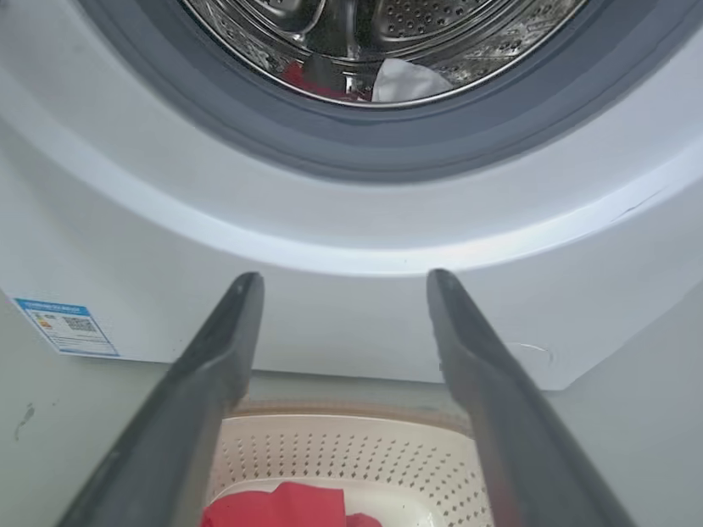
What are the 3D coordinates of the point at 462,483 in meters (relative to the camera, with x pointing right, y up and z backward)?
(0.101, -0.201, -0.380)

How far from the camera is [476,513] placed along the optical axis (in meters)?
0.37

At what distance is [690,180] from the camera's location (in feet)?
0.83

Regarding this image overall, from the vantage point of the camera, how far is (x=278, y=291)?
359 millimetres

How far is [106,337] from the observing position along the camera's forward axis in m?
0.44

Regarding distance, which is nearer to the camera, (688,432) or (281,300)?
(281,300)

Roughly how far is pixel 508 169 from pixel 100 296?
1.173 feet

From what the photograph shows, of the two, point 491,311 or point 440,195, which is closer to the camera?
point 440,195

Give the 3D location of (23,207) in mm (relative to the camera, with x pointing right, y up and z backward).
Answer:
(-232, 40, -292)

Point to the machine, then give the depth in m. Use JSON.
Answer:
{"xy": [359, 219], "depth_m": 0.317}

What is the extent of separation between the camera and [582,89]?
232 millimetres

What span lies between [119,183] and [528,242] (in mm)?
295

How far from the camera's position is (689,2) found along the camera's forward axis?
19.3cm

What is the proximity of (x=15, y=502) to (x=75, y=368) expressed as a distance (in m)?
0.14

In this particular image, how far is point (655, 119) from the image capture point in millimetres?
246

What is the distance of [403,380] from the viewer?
1.678 ft

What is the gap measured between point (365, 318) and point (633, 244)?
222 mm
